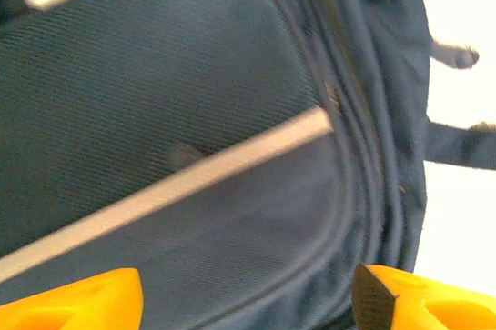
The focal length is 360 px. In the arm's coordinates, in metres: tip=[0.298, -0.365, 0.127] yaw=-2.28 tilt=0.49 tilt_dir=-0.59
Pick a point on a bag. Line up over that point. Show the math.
Bag: pixel (204, 121)
Where the gripper would land: (257, 237)
Error right in the image ≈ -0.021 m
Error up in the image ≈ 0.049 m
Image right, in the arm's axes = (cos(yaw), sin(yaw)) = (cos(-2.28), sin(-2.28)) = (-0.651, -0.759)
Image up, in the arm's axes = (-sin(yaw), cos(yaw)) = (0.759, -0.651)
Move = error right × image right + error up × image up = -0.021 × (-0.651, -0.759) + 0.049 × (0.759, -0.651) = (0.051, -0.016) m
Target = tip + move = (0.298, -0.365) + (0.051, -0.016) = (0.349, -0.381) m
Distance to move = √(0.051² + (-0.016)²) = 0.053 m
Lined up already (within 0.02 m)? 0.053 ≥ 0.02, so no
